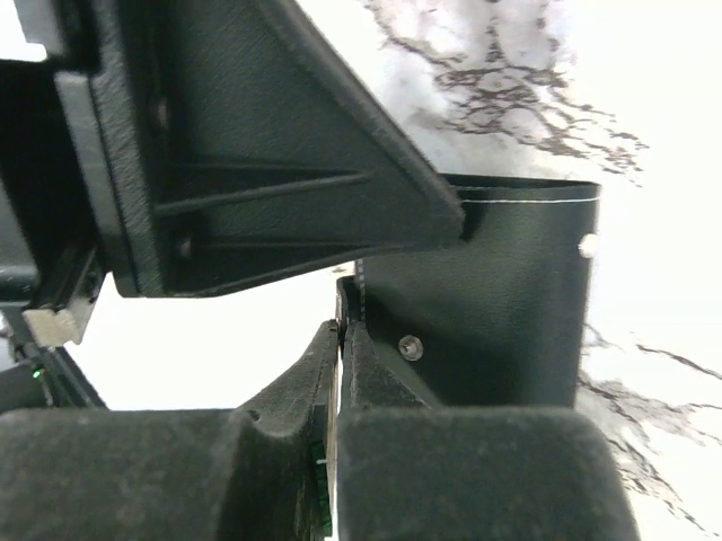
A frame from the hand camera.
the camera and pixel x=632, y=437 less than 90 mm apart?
No.
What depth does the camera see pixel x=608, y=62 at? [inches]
4.5 in.
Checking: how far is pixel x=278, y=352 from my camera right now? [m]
0.227 m.
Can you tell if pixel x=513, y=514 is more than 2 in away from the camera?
No.
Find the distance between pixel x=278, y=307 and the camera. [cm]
21.8 cm.
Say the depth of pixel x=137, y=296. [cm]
9.3 cm.
